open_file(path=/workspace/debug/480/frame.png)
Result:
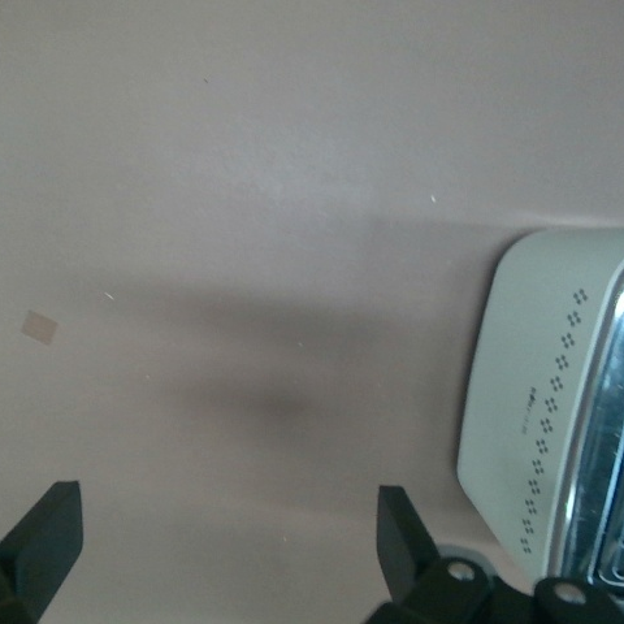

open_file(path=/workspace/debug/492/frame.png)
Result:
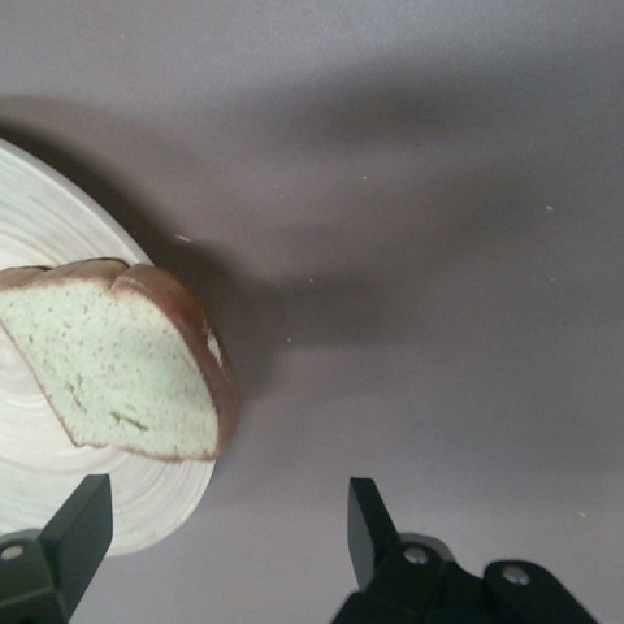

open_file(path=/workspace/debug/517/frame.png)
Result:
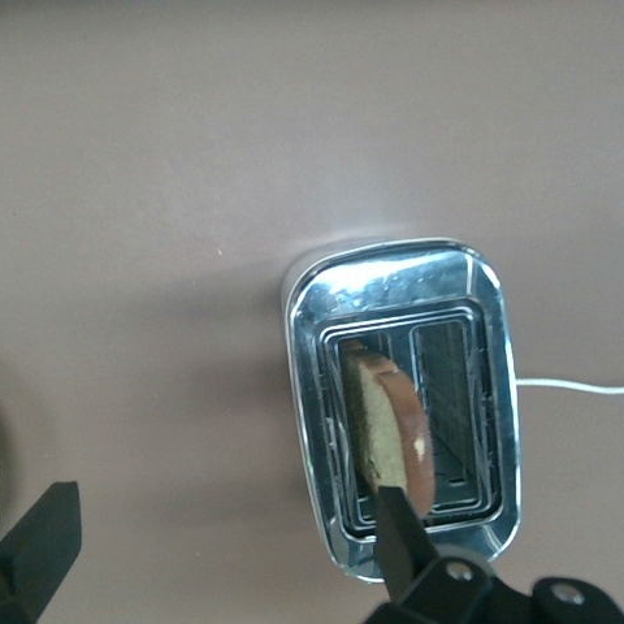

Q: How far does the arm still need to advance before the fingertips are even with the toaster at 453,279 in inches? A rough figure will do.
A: ~7 inches.
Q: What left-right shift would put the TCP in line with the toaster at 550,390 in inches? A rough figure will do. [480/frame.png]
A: 7 inches to the right.
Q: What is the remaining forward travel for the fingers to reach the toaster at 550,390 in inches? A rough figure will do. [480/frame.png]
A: ~5 inches.
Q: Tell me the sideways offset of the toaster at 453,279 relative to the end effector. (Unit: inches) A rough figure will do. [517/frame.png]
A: 5 inches to the right.
